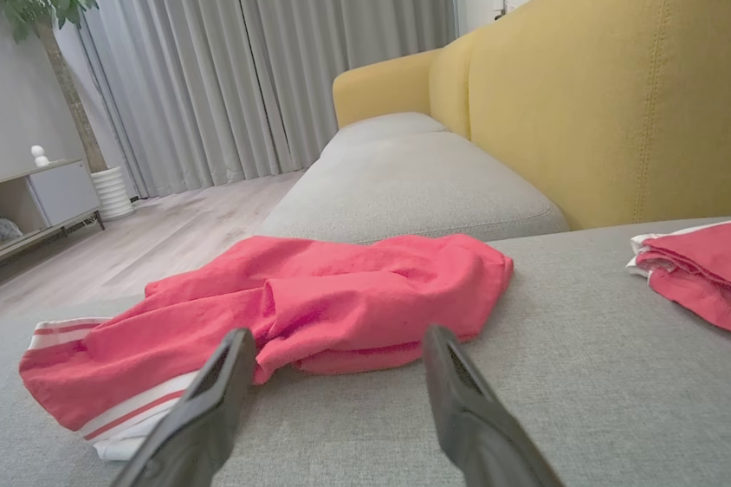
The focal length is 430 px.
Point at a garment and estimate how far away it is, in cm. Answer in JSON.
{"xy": [297, 306], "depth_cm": 26.6}
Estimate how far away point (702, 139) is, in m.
0.511
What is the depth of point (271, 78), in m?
3.497
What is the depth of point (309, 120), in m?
3.616
